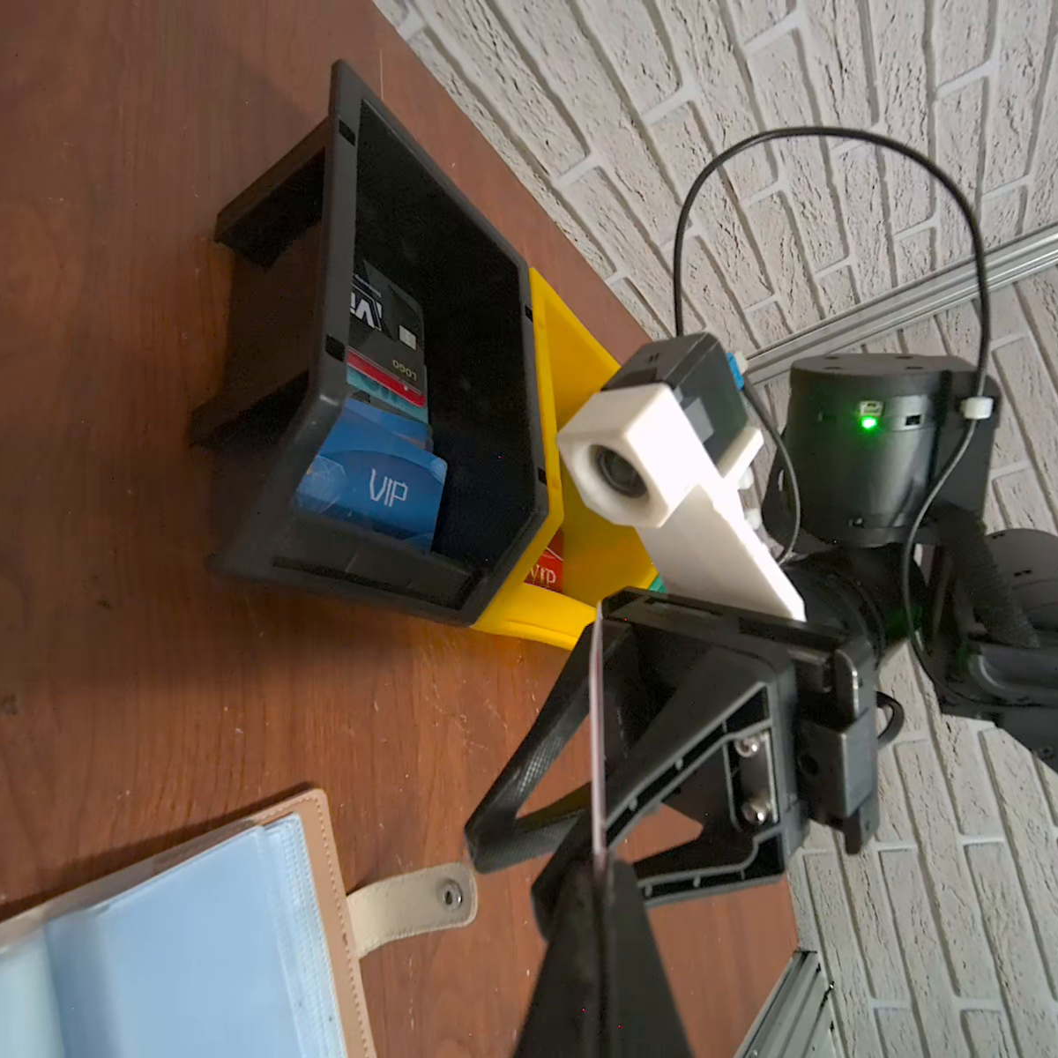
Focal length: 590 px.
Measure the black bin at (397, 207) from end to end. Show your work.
True size: about 18.0 cm
Endpoints: (352, 597), (412, 139)
Apparent size = sqrt((412 - 352)^2 + (597 - 139)^2) = 462 px
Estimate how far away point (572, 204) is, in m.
0.593
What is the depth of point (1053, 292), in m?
0.736
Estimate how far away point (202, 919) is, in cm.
18.1
